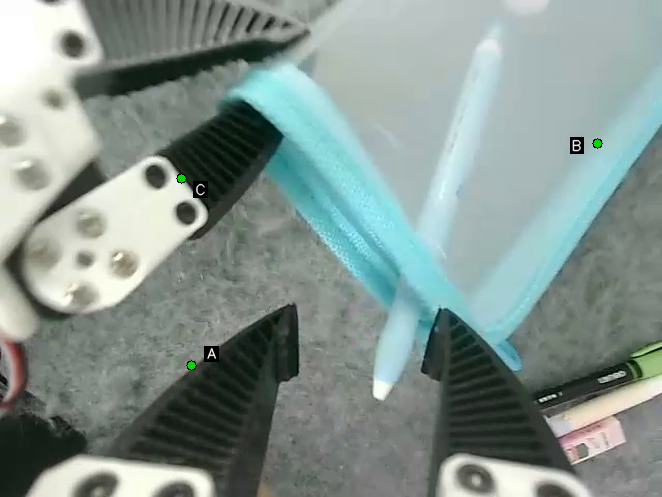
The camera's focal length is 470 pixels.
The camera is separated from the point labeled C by 12.3 cm.
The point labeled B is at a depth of 24.5 cm.
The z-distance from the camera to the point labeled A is 26.4 cm.
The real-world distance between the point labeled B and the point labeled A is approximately 25.0 cm.
